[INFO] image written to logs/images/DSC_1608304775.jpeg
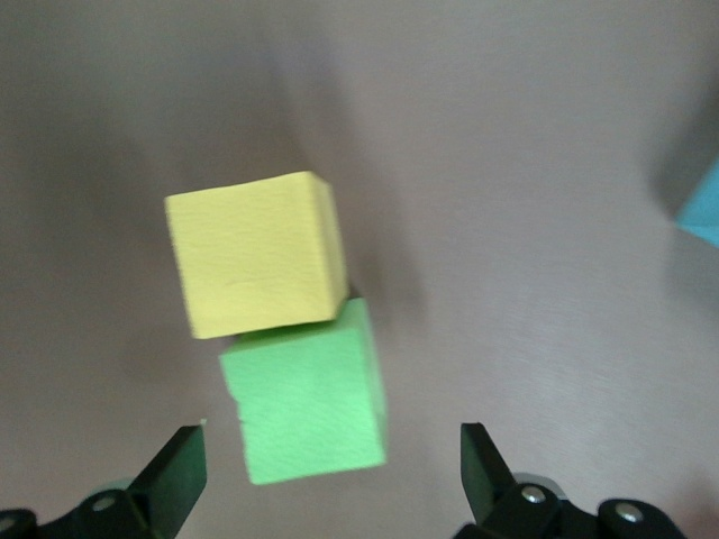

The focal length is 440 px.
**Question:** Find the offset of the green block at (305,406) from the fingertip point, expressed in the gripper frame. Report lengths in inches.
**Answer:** Left by 0.5 inches, up by 0.1 inches, forward by 0.6 inches

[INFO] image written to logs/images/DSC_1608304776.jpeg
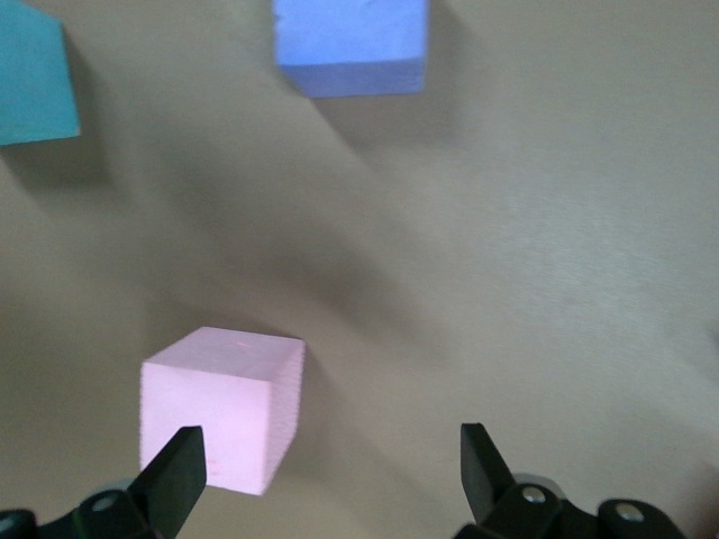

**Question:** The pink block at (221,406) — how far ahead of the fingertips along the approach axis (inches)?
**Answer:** About 1.5 inches

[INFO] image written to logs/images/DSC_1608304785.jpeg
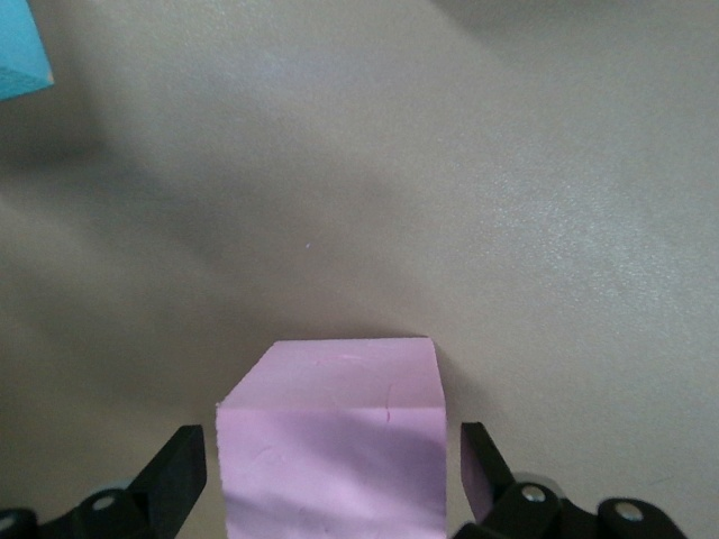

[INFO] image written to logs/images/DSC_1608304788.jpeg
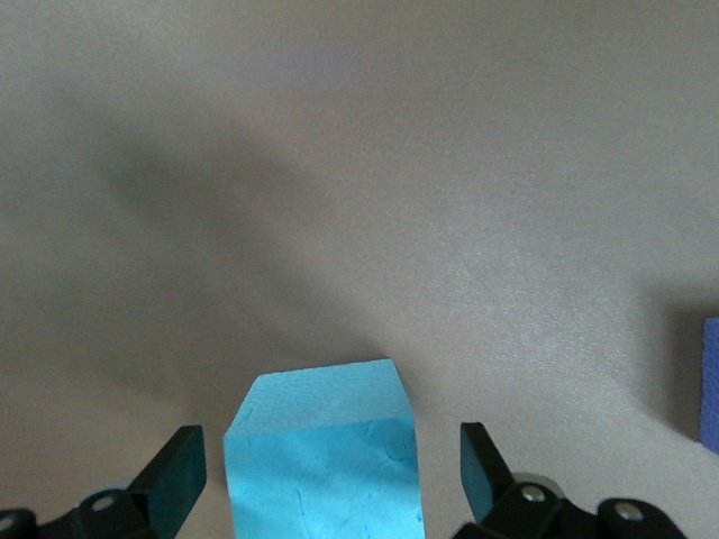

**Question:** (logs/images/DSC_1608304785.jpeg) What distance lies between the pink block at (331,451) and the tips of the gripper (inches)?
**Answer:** About 1.9 inches

